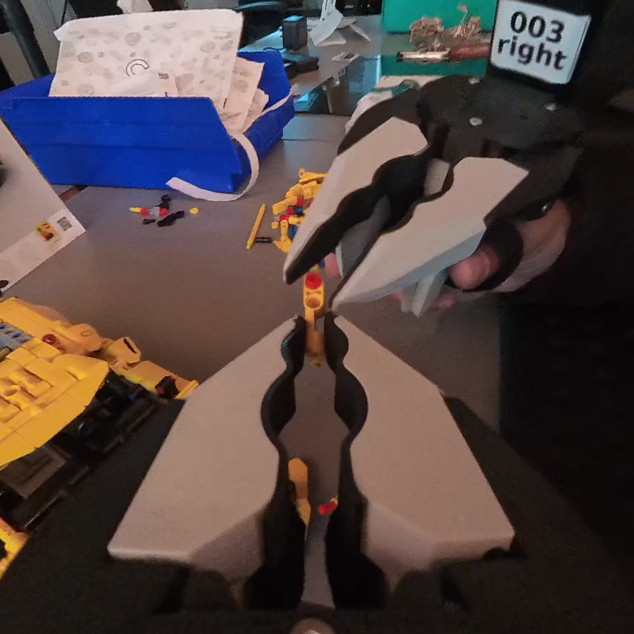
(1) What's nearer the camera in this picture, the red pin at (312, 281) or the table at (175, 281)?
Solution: The red pin
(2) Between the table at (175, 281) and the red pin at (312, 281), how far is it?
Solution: ~259 mm
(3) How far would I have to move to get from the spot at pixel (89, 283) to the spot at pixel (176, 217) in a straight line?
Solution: ~124 mm
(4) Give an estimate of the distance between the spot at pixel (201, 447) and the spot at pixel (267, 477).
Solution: ~16 mm
